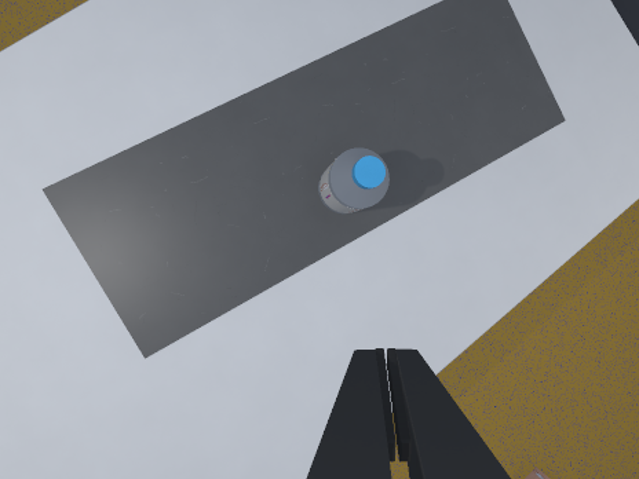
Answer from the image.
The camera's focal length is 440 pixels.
Prompt: The bottle at (x=354, y=181) is how far from the camera?
a. 420mm
b. 849mm
Response: a.

Prompt: Give me the depth of the spot at pixel (x=273, y=121).
a. 5592mm
b. 538mm
c. 1174mm
d. 2563mm
Response: b.

Prompt: Depth estimate for the spot at pixel (x=329, y=325), please.
a. 548mm
b. 389mm
c. 770mm
Response: a.

Prompt: i need the depth for the spot at pixel (x=298, y=30)
a. 322mm
b. 544mm
Response: b.

